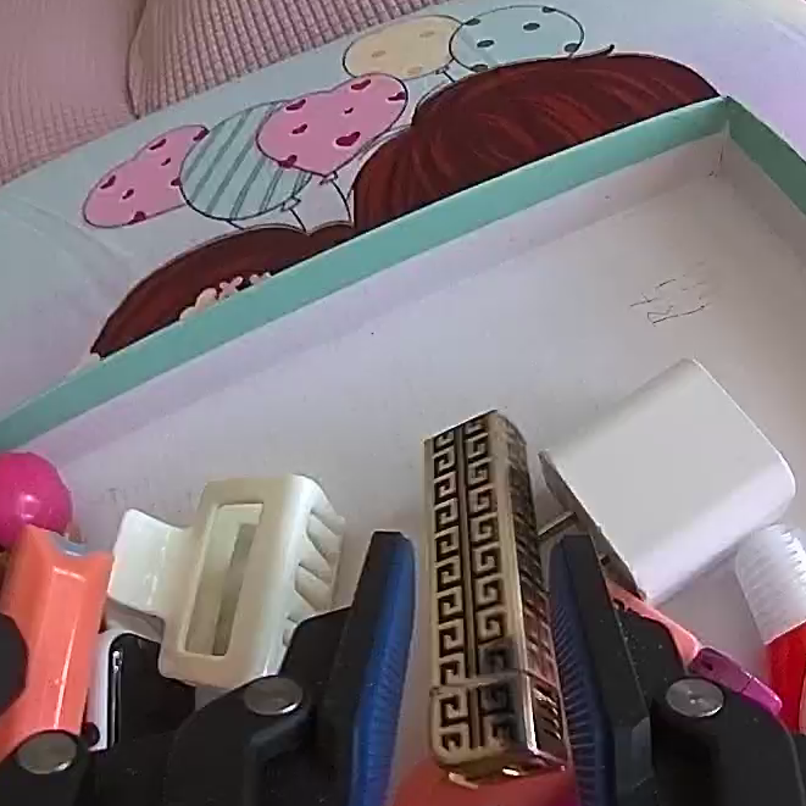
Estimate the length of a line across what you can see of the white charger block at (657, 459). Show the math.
True size ≈ 4.0 cm
Endpoints: (622, 404), (721, 558)
Size in pixels = √((721 − 622)² + (558 − 404)²) = 183 px
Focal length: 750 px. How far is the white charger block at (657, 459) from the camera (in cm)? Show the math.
Distance from the camera = focal length × true size / size in pixels = 750 × 4.0 / 183 = 16.4 cm
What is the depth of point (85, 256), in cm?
26.7
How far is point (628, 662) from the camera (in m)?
0.086
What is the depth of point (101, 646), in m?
0.144
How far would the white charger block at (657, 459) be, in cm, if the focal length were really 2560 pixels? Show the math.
Distance from the camera = focal length × true size / size in pixels = 2560 × 4.0 / 183 = 56.0 cm
